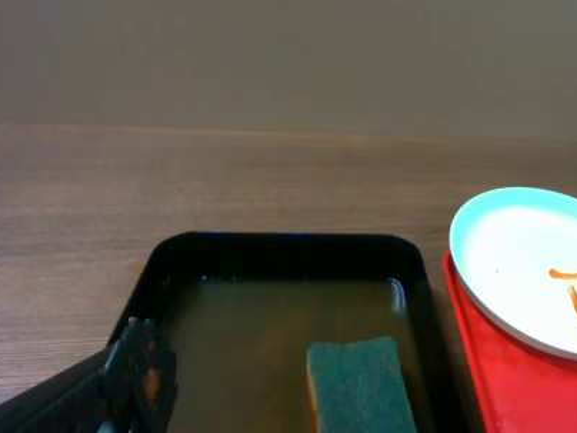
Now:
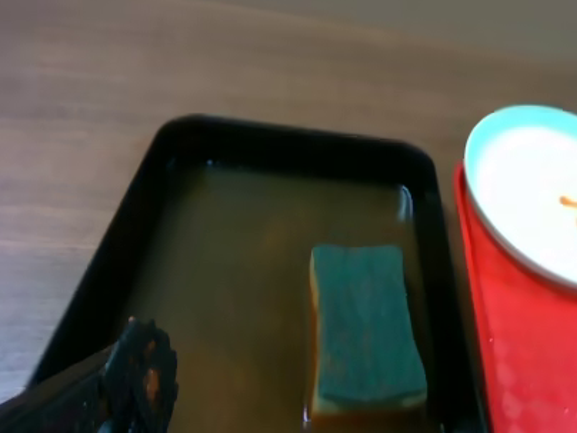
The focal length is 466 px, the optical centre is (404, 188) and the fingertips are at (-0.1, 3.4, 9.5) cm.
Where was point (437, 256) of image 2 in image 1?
[433, 344]
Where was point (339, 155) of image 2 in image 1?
[327, 255]
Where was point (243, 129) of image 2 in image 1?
[234, 240]
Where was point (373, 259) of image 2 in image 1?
[368, 352]
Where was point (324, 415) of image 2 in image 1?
out of view
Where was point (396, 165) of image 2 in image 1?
[383, 258]
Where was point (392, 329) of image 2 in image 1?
[393, 422]
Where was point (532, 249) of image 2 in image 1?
[527, 325]
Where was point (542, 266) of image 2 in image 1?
[540, 341]
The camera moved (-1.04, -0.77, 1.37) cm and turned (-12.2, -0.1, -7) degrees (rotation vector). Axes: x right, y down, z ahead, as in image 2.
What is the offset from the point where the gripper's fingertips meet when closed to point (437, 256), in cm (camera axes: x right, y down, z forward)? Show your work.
In image 1: (433, 344)
Lens distortion: small
Corrected for the turn = (433, 344) rotated by (12.2, 0.1, 7) degrees = (420, 242)
Disparity in x = 420 - 437 = -17 px
Pixels from centre = 420 - 404 = 16 px
Depth = (focal length × move right - pixels from centre × move ahead) / disparity = (466 × (-1.04) - 16 × 1.37) / (-17) = (-484.64 - 21.92) / (-17) = -506.56 / (-17) = 29.8 cm
Right of the camera = (x - centre x) × depth / focal length = (437 - 404) × 29.8 / 466 = 2.1 cm
Down from the camera = (y - centre y) × depth / focal length = (256 - 188) × 29.8 / 466 = 4.3 cm
From the fingertips = (right, down, depth) - fingertips = (2.1, 4.3, 29.8) - (-0.1, 3.4, 9.5) = (2.2, 0.9, 20.3) cm
If I closed now, would that point be between the fingertips? no
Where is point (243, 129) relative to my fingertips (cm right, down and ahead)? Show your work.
In image 1: (234, 240)
Lens distortion: small, but the parallax is too slight for a reliable depth
Estimated depth ≈ 31.7 cm
Right of the camera = (x - centre x) × depth / focal length = (243 - 404) × 31.7 / 466 = -11.0 cm
Down from the camera = (y - centre y) × depth / focal length = (129 - 188) × 31.7 / 466 = -4.0 cm
From the fingertips = (right, down, depth) - fingertips = (-11.0, -4.0, 31.7) - (-0.1, 3.4, 9.5) = (-10.9, -7.4, 22.2) cm
If I closed now, would that point be between the fingertips? no
